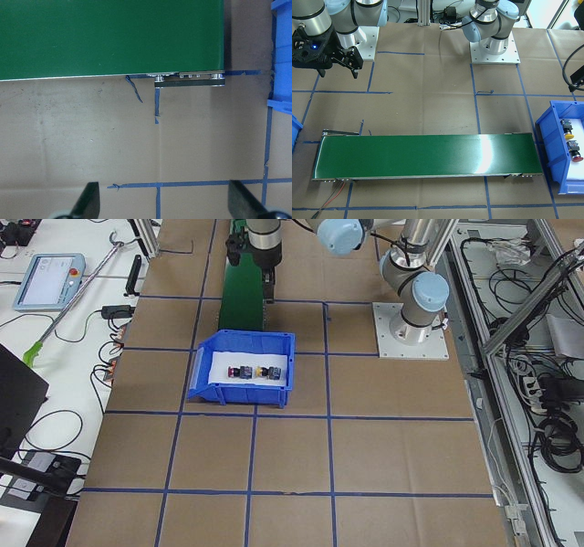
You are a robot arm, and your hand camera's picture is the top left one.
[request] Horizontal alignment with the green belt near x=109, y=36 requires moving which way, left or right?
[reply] Left
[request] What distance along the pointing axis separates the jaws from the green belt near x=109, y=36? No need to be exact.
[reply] 8 inches
